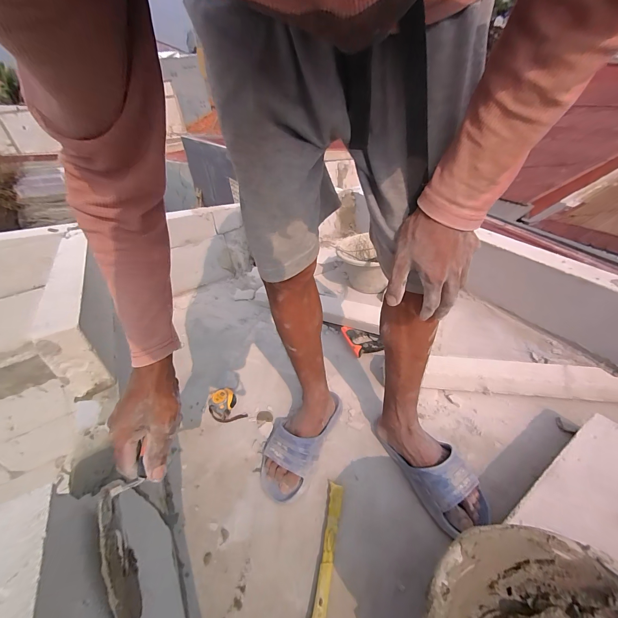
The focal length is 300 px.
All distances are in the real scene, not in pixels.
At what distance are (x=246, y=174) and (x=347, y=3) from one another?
244mm

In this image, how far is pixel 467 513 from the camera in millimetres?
534

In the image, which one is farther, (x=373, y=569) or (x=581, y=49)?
(x=373, y=569)

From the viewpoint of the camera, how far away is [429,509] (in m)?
0.555

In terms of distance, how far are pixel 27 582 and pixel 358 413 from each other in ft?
1.975

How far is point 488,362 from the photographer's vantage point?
70.3 cm

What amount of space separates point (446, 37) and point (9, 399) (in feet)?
4.886

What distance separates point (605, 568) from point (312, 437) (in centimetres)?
43.9

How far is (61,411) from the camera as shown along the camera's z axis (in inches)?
44.75

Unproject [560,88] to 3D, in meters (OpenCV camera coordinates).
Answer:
(0.212, -0.186, 0.254)

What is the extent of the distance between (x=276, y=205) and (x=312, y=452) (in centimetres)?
49.5

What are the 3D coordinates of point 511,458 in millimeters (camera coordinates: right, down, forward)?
(420, 311, 625)

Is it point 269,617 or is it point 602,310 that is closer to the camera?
point 269,617

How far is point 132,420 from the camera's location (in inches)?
13.30

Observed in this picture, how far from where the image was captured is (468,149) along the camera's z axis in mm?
305

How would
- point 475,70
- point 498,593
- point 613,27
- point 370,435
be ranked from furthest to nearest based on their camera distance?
point 370,435 → point 498,593 → point 475,70 → point 613,27

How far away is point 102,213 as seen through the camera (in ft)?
1.014

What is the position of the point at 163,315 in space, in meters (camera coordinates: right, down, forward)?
(-0.179, 0.007, 0.368)

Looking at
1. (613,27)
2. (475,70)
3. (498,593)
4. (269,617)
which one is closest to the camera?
(613,27)

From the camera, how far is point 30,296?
944 mm

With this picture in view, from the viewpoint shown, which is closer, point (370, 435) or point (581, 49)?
point (581, 49)

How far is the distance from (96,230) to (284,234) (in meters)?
0.210

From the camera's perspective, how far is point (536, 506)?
491 millimetres
